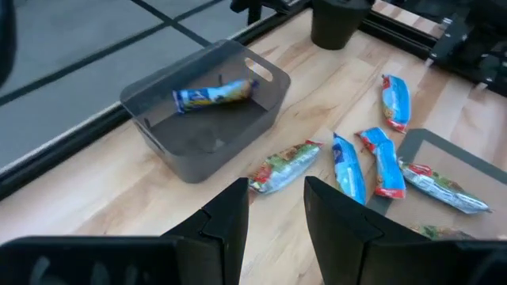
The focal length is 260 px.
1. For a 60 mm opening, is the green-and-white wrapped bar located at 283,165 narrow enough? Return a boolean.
True
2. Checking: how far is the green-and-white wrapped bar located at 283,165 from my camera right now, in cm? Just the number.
34.8
